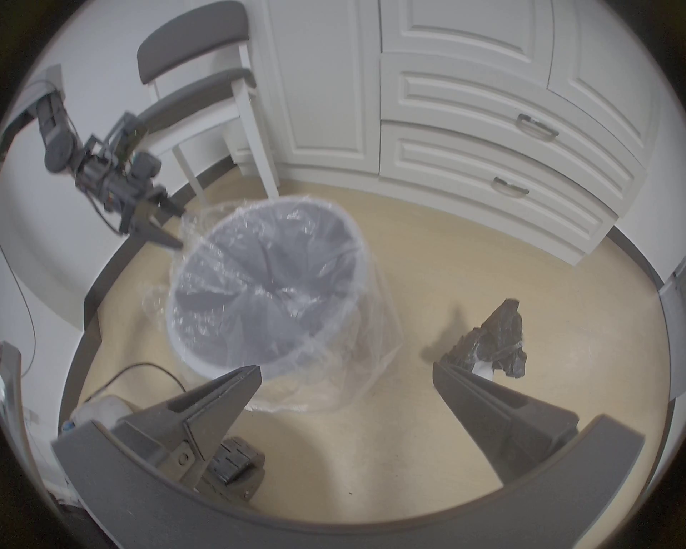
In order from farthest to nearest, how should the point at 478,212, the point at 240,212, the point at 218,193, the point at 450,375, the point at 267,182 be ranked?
1. the point at 218,193
2. the point at 478,212
3. the point at 267,182
4. the point at 240,212
5. the point at 450,375

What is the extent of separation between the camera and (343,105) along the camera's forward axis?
0.43 m

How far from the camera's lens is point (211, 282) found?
21.5 centimetres

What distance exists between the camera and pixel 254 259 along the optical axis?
25.3cm

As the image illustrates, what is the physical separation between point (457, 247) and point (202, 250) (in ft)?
1.90

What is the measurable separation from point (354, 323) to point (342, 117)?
24.01 inches

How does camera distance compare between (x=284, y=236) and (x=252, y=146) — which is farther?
(x=252, y=146)

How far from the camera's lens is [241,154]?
75.5 centimetres

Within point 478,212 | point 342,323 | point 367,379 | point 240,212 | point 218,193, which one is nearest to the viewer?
point 342,323

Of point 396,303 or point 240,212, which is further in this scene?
point 396,303

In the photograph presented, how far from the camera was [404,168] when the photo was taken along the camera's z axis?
0.52 m

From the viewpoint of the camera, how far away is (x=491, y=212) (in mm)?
472

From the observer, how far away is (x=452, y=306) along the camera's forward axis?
1.240ft

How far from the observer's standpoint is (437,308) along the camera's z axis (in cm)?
38.0

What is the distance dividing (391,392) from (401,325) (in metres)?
0.13

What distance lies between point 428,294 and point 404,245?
0.16 meters

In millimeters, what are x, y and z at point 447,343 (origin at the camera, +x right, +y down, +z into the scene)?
(212, 139, 334)

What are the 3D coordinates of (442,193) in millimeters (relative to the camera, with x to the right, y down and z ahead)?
(317, -260, 519)

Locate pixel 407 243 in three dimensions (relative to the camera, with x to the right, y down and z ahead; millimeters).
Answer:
(180, -87, 497)

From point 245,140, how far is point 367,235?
74.0 centimetres

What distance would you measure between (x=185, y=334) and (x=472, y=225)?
28.66 inches

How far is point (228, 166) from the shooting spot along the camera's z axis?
0.97 meters
